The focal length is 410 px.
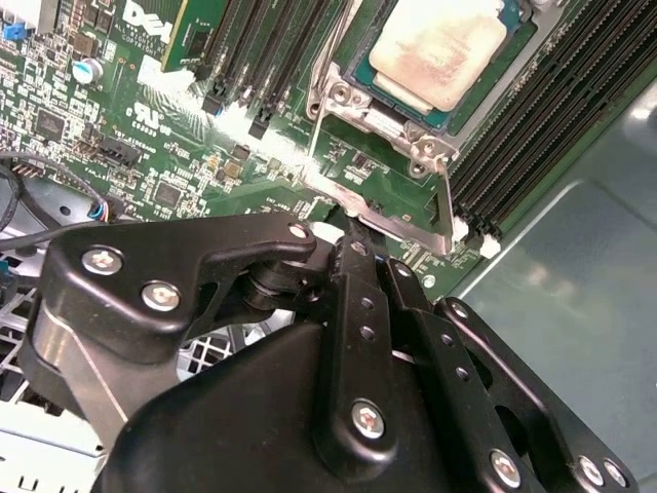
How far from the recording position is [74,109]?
0.592ft

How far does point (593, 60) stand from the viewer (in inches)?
6.57

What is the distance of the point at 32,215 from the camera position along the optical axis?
20.0 centimetres

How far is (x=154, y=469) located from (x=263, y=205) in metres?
0.166

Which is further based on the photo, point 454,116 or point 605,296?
point 454,116

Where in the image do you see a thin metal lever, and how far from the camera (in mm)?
(449, 211), 190 mm

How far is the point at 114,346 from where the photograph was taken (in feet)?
0.217

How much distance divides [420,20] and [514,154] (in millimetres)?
77

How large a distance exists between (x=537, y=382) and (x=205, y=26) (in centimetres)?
15.7

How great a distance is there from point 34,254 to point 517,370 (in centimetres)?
26.0

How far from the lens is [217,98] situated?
162mm

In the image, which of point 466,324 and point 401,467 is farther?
point 466,324

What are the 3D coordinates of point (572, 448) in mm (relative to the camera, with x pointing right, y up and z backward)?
(51, -42, -83)

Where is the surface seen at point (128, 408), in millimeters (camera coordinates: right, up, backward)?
(-30, -24, -60)

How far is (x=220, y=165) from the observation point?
0.640ft

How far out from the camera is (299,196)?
204 mm

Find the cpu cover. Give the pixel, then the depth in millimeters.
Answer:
(416, 139), 182 millimeters

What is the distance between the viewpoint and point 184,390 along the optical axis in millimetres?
60
